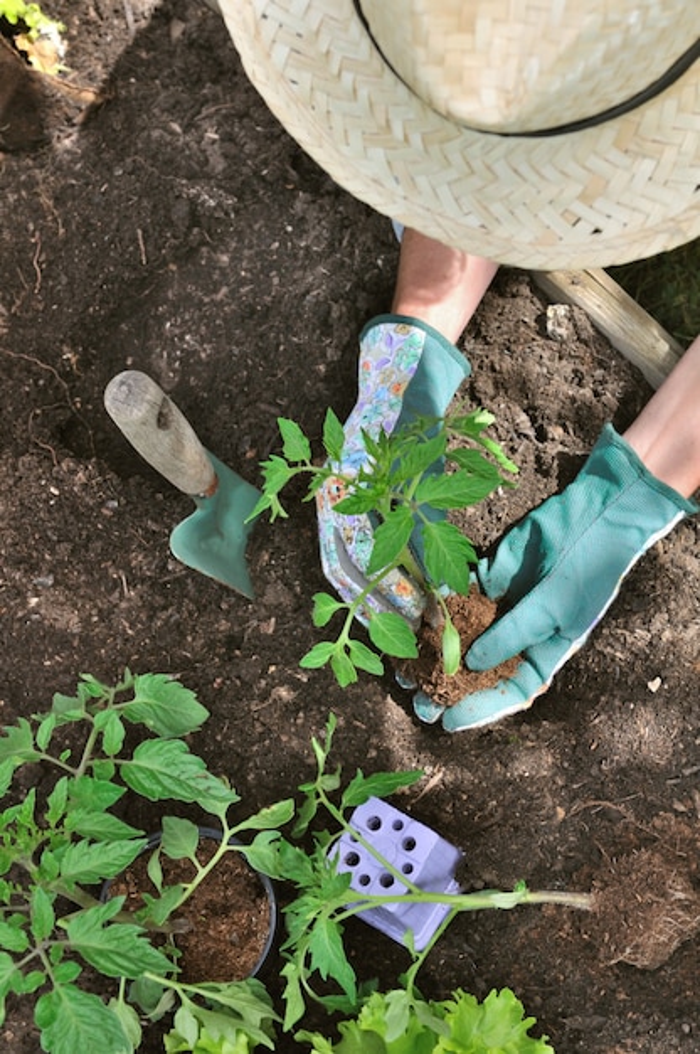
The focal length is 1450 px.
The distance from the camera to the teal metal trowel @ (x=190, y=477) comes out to 108.1 centimeters.
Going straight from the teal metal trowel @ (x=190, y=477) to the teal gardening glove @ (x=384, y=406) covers 19.1 centimeters.
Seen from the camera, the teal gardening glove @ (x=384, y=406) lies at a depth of 118.6 centimeters.
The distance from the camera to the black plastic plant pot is 113.6 centimeters.
